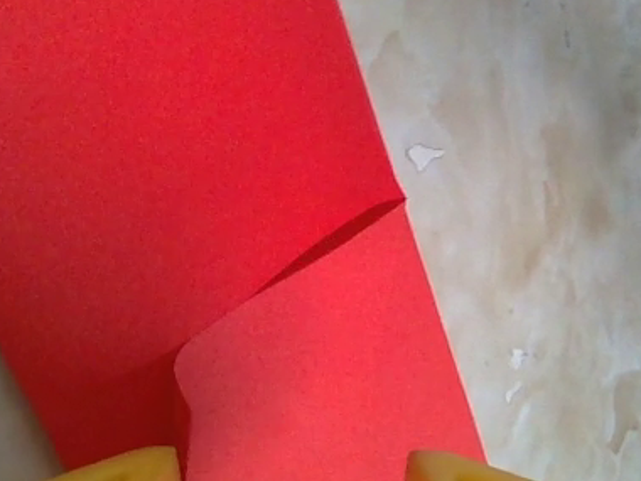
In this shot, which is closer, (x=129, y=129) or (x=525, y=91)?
(x=129, y=129)

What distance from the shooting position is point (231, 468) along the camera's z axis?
0.114 metres

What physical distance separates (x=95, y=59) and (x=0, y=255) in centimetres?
3.3

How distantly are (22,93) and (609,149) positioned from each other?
0.242 m

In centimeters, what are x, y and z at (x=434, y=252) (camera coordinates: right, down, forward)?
(2.8, 0.3, 16.9)

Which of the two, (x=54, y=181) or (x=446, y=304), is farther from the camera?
(x=446, y=304)

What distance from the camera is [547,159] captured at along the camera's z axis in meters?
0.226

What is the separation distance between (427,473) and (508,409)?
12.0 centimetres

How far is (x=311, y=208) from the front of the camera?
0.442 ft

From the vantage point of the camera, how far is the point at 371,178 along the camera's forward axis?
5.94 inches

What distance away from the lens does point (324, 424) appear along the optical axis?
133 mm

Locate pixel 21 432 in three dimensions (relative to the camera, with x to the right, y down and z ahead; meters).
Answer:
(-0.041, 0.026, 0.088)

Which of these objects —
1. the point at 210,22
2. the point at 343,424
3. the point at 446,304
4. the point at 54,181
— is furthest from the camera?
the point at 446,304

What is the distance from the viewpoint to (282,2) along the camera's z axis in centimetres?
13.2

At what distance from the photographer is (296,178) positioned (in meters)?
0.132

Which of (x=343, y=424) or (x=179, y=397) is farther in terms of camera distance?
(x=343, y=424)

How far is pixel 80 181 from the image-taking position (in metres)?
0.096

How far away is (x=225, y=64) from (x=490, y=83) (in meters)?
0.104

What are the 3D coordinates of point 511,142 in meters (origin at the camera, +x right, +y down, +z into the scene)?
(0.059, -0.030, 0.206)

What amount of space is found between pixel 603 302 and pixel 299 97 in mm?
175

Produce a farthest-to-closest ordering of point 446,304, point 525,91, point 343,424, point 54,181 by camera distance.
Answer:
point 525,91 > point 446,304 > point 343,424 > point 54,181

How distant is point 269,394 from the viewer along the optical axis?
0.122 metres

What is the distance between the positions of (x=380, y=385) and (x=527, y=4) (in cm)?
14.3
